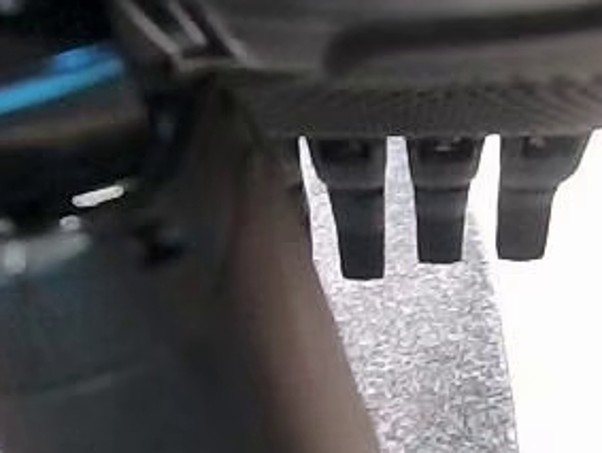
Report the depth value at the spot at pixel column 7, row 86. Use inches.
Approx. 2.3 inches.
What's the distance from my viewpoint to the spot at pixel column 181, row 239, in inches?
Approx. 2.2 inches.
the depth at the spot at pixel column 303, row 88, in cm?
Approx. 6.6 centimeters.
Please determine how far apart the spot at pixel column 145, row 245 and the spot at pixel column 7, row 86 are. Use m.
Approx. 0.018 meters.
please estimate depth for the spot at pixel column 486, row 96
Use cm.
Approx. 6.8 centimeters.
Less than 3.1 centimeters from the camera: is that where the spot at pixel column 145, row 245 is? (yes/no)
No.
